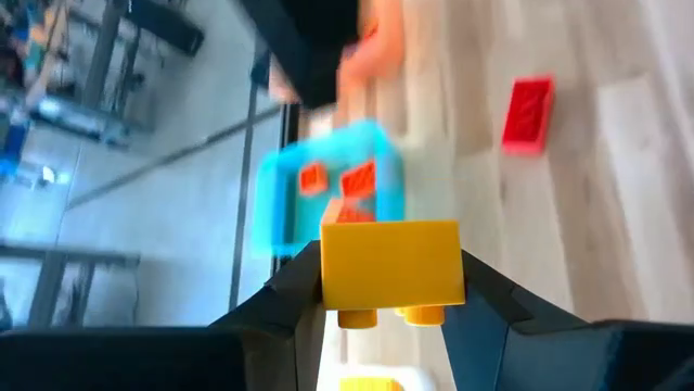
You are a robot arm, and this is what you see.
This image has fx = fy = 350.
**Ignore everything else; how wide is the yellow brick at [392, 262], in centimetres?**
That'd be about 1.8 cm.

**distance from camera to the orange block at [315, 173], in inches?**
Maybe 18.2 in.

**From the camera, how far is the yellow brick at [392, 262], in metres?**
Roughly 0.075 m.

